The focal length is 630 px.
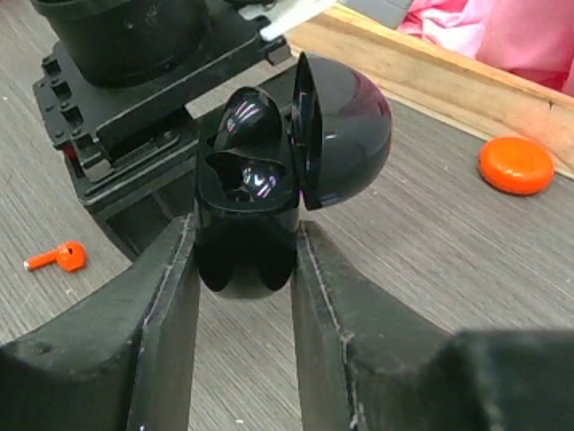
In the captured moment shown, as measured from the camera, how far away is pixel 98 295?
0.317 ft

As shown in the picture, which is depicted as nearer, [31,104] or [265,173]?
[265,173]

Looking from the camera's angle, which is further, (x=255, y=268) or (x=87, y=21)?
(x=87, y=21)

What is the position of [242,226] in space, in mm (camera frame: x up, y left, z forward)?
(-2, 8, 114)

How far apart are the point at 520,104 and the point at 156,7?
31.7 cm

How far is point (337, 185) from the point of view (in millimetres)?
115

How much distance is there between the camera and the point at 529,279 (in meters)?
0.378

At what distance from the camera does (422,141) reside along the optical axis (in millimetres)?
469

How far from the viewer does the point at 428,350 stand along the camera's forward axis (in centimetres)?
7.3

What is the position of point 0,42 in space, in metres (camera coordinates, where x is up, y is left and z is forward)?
(0.150, 0.248, 0.522)

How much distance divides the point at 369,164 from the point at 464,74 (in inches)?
14.57

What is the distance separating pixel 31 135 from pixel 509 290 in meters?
0.328

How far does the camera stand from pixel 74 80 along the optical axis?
23.5 centimetres

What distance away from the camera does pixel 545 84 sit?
0.470 m

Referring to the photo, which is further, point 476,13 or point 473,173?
point 476,13

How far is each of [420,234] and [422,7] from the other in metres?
0.266

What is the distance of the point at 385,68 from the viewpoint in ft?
1.624

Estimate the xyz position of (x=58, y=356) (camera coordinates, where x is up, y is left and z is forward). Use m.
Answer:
(-0.016, 0.025, 0.070)

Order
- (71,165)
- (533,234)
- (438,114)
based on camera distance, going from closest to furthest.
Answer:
1. (71,165)
2. (533,234)
3. (438,114)

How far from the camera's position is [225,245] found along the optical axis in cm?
11.7

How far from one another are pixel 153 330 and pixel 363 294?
0.108 ft

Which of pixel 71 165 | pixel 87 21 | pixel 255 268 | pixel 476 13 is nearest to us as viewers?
pixel 255 268

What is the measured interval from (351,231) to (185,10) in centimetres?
21.1
